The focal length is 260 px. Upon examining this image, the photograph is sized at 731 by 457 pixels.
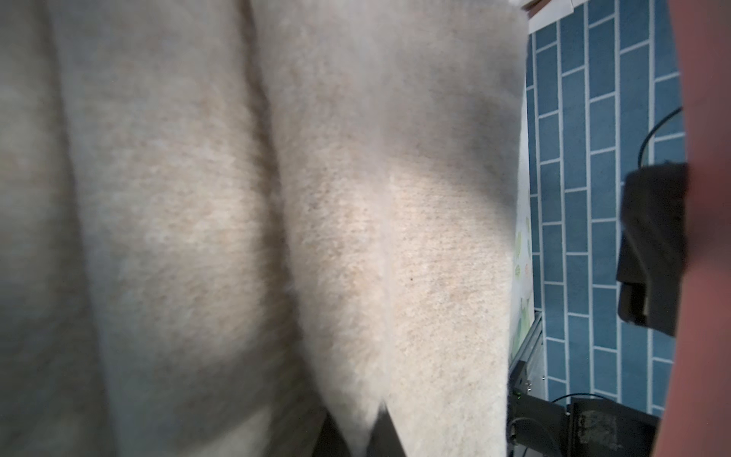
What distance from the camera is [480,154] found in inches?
5.43

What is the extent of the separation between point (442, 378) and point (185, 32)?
0.499 feet

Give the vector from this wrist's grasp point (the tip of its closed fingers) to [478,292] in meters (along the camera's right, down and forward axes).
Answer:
(0.066, -0.026, 0.044)

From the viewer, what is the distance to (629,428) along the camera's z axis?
282 mm

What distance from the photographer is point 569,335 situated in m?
0.575

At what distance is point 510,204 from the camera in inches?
5.98

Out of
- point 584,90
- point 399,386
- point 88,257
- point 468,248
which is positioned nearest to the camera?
point 88,257

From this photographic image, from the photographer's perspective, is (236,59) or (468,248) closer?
(236,59)

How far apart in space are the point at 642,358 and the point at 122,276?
78.0 centimetres

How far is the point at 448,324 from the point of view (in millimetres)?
129

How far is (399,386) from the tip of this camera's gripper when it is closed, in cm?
2.7

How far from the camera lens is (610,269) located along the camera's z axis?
51.2 centimetres

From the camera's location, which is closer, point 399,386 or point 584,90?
point 399,386

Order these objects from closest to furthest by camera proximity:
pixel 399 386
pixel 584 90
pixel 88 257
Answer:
pixel 88 257 → pixel 399 386 → pixel 584 90

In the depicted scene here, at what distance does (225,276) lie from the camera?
0.065m

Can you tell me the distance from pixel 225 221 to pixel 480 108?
138 mm

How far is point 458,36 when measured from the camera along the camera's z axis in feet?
0.421

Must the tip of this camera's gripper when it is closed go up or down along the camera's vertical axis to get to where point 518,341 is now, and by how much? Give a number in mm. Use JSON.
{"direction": "down", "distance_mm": 111}

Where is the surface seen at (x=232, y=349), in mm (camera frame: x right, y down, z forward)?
(-34, 26, 69)

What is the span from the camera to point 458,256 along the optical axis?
131 millimetres

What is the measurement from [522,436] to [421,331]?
1.204 ft

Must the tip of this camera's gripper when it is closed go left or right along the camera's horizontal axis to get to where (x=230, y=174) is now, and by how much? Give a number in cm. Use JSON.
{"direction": "left", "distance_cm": 3.2}

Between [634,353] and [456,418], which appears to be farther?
[634,353]

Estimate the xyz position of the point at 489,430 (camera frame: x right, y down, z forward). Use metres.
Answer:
(0.079, 0.104, 0.153)

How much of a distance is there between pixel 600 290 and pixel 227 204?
2.338 feet

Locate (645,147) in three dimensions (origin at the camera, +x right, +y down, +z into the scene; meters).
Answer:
(0.489, -0.156, 0.435)

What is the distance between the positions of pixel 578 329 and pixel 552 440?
342 millimetres
